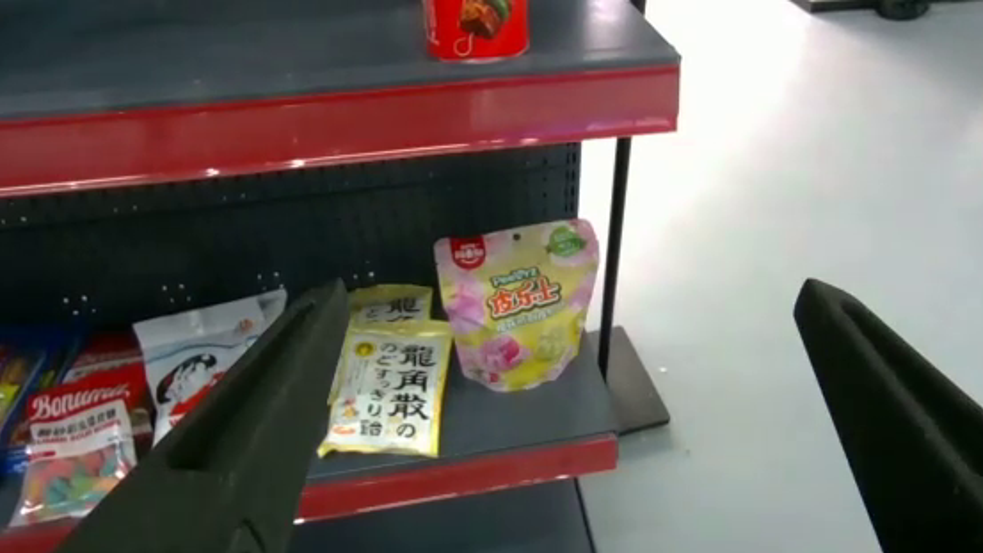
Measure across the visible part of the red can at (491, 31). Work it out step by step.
True span ~ 6.2 cm
Endpoints: (427, 31), (528, 31)
Span in the image = 528 - 427 = 101 px
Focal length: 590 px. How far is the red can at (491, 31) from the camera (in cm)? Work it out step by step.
Distance from the camera = focal length * true span / span in the image = 590 * 6.2 / 101 = 36.2 cm
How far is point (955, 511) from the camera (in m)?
0.079
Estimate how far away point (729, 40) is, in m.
2.646
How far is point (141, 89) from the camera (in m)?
0.338
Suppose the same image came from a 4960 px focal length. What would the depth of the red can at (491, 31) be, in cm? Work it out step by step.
Distance from the camera = focal length * true span / span in the image = 4960 * 6.2 / 101 = 304.5 cm
